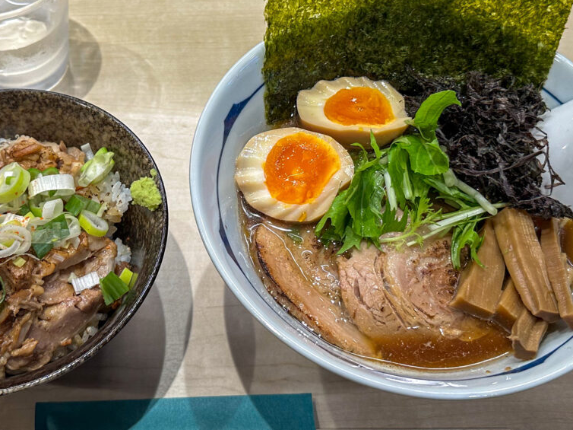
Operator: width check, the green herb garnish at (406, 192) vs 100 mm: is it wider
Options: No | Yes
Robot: No
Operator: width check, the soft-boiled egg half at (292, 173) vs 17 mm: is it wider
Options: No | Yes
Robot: Yes
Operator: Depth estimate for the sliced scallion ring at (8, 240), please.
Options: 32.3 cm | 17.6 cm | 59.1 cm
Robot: 32.3 cm
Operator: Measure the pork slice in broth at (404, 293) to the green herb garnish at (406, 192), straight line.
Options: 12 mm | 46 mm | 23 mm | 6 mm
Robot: 46 mm
